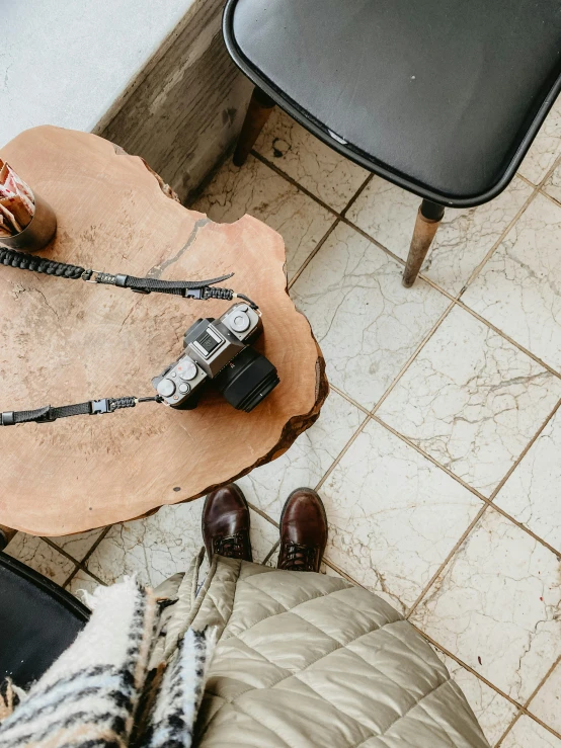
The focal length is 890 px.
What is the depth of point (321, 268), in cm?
171.3
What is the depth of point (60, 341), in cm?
120.9
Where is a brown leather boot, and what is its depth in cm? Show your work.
Location: (303, 531)
Endpoints: (300, 570), (306, 488)
Size in the image = sqrt((306 - 300)^2 + (570 - 488)^2) = 82 px
Actual size ≈ 14.8 cm
Depth = focal length * actual size / size in the image = 890 * 14.8 / 82 = 160.6 cm
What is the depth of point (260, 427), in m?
1.19
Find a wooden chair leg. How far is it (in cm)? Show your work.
Location: (422, 239)
Endpoints: (406, 287), (434, 202)
Size in the image = sqrt((434 - 406)^2 + (287 - 202)^2) = 89 px
Actual size ≈ 14.9 cm
Depth = focal length * actual size / size in the image = 890 * 14.9 / 89 = 149.0 cm
